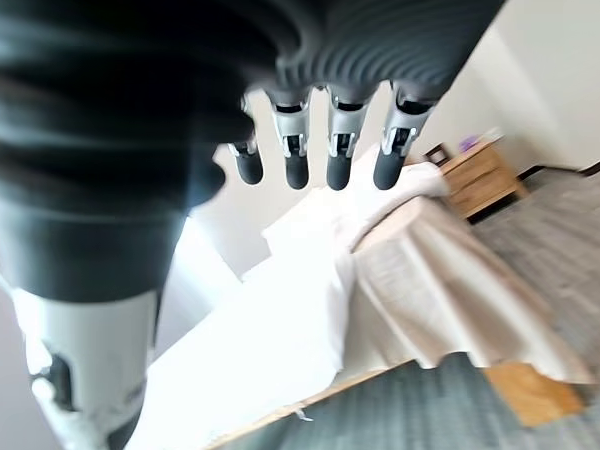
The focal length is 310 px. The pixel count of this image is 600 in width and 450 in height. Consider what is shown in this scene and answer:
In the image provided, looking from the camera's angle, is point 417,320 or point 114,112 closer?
point 114,112

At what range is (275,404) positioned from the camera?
0.833 meters

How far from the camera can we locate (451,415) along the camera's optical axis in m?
0.859

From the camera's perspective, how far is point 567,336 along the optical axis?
858 mm

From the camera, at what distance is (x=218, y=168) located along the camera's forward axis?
0.073 metres

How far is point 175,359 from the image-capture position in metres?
0.985

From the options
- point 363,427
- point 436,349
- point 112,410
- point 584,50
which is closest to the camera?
point 112,410

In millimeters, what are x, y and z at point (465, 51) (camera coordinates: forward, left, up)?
(78, -39, 41)

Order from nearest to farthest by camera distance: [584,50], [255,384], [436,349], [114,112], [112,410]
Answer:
[114,112], [112,410], [436,349], [255,384], [584,50]

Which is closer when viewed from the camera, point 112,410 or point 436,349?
point 112,410

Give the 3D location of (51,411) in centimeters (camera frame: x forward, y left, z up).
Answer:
(7.2, 6.0, -4.5)

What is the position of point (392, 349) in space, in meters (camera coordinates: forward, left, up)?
(0.746, -0.220, -0.298)

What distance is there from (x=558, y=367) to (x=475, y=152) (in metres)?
1.516

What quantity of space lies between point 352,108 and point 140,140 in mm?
100

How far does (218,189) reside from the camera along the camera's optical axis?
76mm

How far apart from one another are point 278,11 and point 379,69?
3.0 cm

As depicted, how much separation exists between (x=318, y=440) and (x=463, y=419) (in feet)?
1.674

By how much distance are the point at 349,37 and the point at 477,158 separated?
2106 millimetres

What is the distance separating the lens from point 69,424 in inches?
2.91

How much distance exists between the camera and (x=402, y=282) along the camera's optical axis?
721 millimetres

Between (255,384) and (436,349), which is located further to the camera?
(255,384)

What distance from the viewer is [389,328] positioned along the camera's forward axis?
739mm
